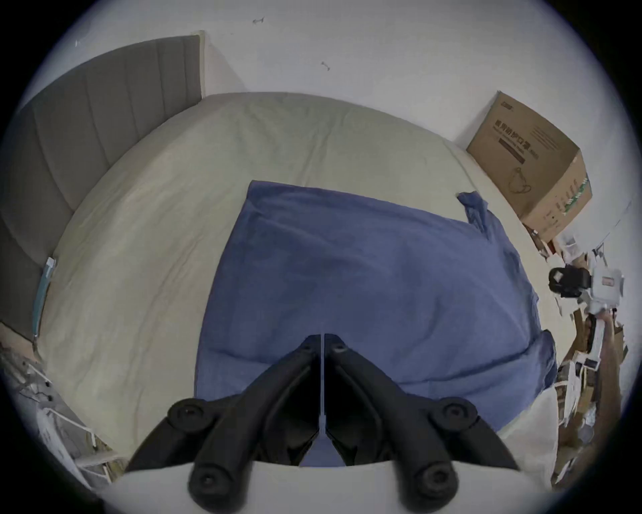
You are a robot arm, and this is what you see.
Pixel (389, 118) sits 0.67 m from the camera.
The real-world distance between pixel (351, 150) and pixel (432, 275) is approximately 0.31 m.
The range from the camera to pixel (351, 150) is 0.38 m.
